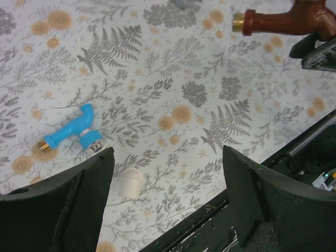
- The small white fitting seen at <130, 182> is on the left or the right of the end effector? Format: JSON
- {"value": "left"}
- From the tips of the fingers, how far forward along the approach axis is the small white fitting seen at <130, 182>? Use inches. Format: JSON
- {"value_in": 2.4}
